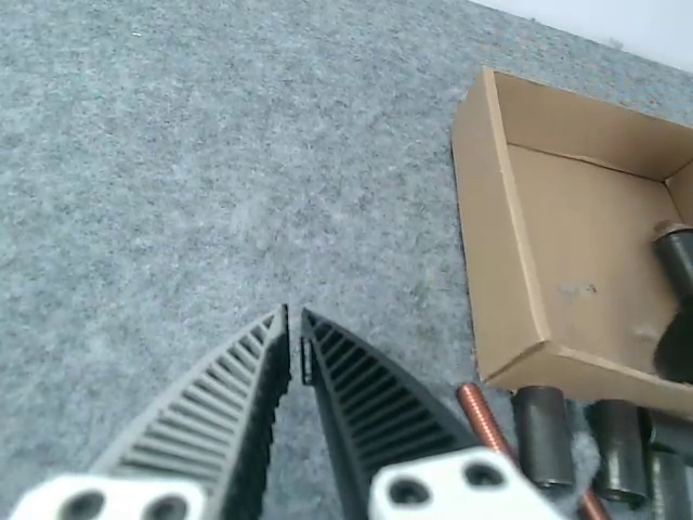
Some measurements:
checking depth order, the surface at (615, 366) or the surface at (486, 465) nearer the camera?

The surface at (486, 465)

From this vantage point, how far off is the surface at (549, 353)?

0.186m

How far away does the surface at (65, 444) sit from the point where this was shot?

0.164m

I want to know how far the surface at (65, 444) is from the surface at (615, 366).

0.202m

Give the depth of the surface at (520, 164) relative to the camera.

0.330m

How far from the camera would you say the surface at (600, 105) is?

0.312m

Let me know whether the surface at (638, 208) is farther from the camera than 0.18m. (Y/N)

Y

